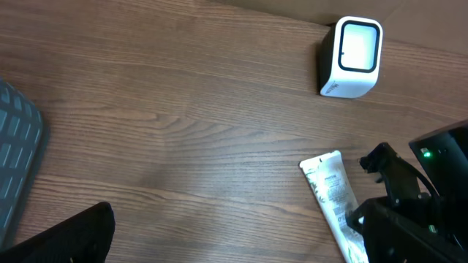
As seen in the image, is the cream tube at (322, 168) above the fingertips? Yes.
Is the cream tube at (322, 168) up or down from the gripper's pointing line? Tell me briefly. Go down.
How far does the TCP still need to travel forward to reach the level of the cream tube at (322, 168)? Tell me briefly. 27.9 cm.
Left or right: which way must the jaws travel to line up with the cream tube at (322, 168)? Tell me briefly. My answer: right.
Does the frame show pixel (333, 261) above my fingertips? No.
